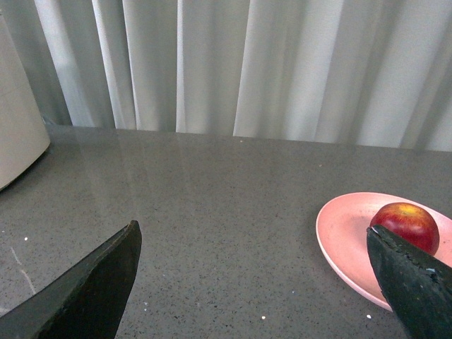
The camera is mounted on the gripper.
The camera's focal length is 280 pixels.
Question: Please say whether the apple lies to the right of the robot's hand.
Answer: yes

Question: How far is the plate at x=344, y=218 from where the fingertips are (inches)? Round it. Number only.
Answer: 16

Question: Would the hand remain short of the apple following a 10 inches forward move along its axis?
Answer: no

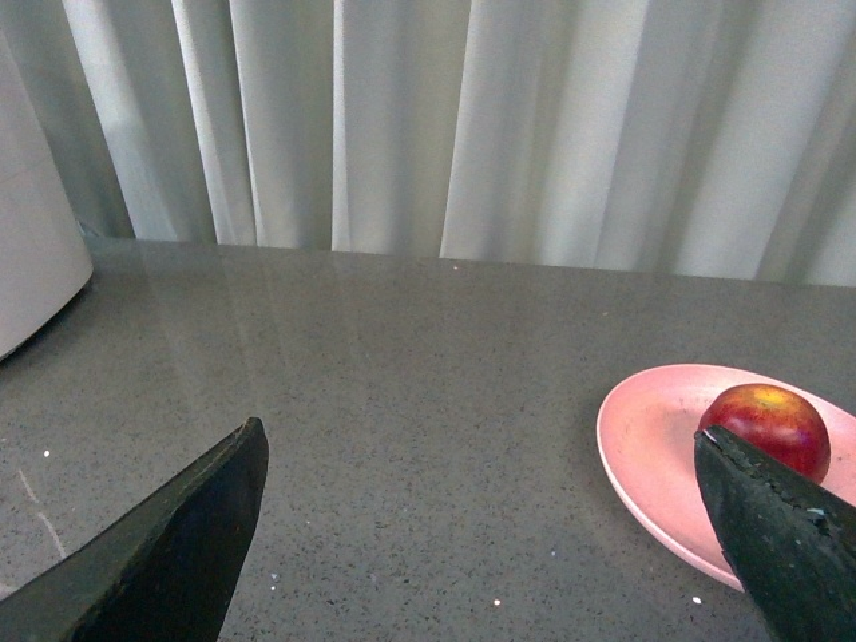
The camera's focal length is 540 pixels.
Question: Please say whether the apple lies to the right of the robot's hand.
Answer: yes

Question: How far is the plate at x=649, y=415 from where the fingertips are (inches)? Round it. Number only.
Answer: 16

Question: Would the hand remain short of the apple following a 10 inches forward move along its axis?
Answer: no

